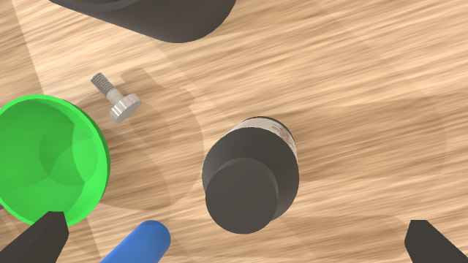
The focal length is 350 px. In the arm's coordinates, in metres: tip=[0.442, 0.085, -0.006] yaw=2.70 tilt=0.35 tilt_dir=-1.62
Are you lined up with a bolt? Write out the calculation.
Bolt: pixel (116, 98)
Spot straight below the gripper: (248, 193)
Error right in the image ≈ -0.104 m
Error up in the image ≈ 0.031 m
Image right, in the arm's axes = (cos(yaw), sin(yaw)) = (cos(2.70), sin(2.70)) = (-0.904, 0.427)
Image up, in the arm's axes = (-sin(yaw), cos(yaw)) = (-0.427, -0.904)
Move = error right * image right + error up * image up = -0.104 * (-0.904, 0.427) + 0.031 * (-0.427, -0.904) = (0.081, -0.072) m
New position = tip + move = (0.442, 0.085) + (0.081, -0.072) = (0.523, 0.013) m
Length of the move = sqrt(0.081^2 + (-0.072)^2) = 0.108 m
Lined up (within 0.02 m)? 0.108 >= 0.02, so no
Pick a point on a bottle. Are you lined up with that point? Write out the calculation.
Bottle: pixel (251, 175)
Spot straight below the gripper: (248, 193)
Error right in the image ≈ 0.001 m
Error up in the image ≈ 0.007 m
Image right, in the arm's axes = (cos(yaw), sin(yaw)) = (cos(2.70), sin(2.70)) = (-0.904, 0.427)
Image up, in the arm's axes = (-sin(yaw), cos(yaw)) = (-0.427, -0.904)
Move = error right * image right + error up * image up = 0.001 * (-0.904, 0.427) + 0.007 * (-0.427, -0.904) = (-0.004, -0.006) m
New position = tip + move = (0.442, 0.085) + (-0.004, -0.006) = (0.438, 0.079) m
Length of the move = sqrt((-0.004)^2 + (-0.006)^2) = 0.007 m
Lined up (within 0.02 m)? 0.007 < 0.02, so yes
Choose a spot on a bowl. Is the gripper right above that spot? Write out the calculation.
Bowl: pixel (50, 159)
Spot straight below the gripper: (248, 193)
Error right in the image ≈ -0.167 m
Error up in the image ≈ -0.018 m, ignoring height (the point only appears above the landing spot because of the viewpoint)
Image right, in the arm's axes = (cos(yaw), sin(yaw)) = (cos(2.70), sin(2.70)) = (-0.904, 0.427)
Image up, in the arm's axes = (-sin(yaw), cos(yaw)) = (-0.427, -0.904)
Move = error right * image right + error up * image up = -0.167 * (-0.904, 0.427) + (-0.018) * (-0.427, -0.904) = (0.159, -0.055) m
New position = tip + move = (0.442, 0.085) + (0.159, -0.055) = (0.601, 0.030) m
Length of the move = sqrt(0.159^2 + (-0.055)^2) = 0.168 m
Lined up (within 0.02 m)? 0.168 >= 0.02, so no
